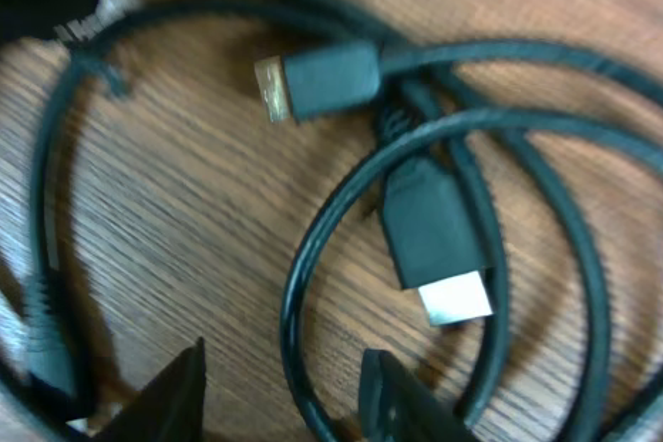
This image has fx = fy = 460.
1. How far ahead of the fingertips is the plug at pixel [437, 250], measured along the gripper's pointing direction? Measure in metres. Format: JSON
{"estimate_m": 0.020}
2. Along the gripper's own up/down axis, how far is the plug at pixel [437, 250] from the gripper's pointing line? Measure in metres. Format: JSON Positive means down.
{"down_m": -0.017}
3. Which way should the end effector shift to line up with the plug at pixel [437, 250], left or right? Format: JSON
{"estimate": "right"}
